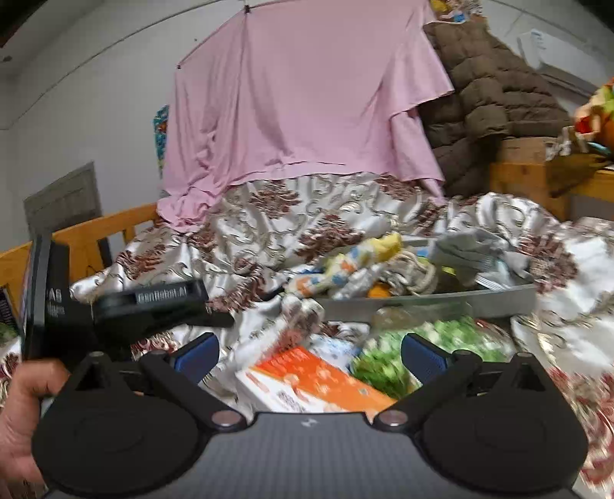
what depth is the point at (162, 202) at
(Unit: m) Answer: Approx. 0.930 m
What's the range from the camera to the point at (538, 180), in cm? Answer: Approx. 47.7 cm
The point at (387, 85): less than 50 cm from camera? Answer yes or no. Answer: No
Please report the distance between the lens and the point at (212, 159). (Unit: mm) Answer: Approx. 1106 mm
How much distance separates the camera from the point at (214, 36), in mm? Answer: Approx. 1000 mm
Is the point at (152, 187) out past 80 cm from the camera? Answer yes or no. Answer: Yes
